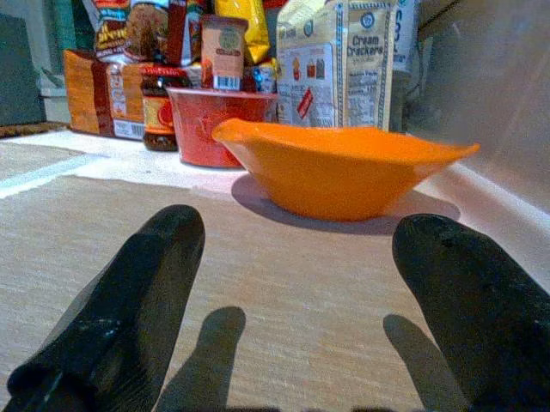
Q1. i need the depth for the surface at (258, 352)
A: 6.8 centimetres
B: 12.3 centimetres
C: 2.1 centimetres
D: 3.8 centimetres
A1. B

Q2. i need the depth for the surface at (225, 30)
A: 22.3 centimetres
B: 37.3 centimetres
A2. B

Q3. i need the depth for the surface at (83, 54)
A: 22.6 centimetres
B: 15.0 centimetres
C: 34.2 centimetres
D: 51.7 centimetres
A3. D

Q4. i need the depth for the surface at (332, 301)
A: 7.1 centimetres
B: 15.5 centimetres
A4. B

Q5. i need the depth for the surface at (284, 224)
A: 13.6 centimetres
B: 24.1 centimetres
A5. B

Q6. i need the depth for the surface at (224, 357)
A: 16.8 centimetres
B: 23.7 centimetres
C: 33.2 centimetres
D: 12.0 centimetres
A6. D

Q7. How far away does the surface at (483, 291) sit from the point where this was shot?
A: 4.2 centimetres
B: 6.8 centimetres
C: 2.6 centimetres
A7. B

